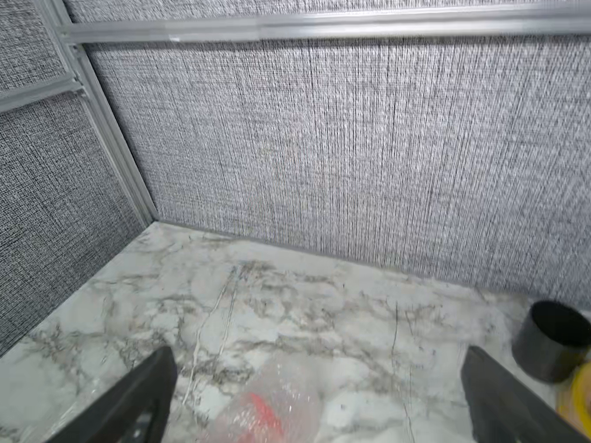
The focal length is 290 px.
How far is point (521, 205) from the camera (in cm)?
48.8
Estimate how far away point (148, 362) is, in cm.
8.4
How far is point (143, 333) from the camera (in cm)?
59.9
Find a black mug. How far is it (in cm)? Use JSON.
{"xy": [548, 347], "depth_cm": 42.8}
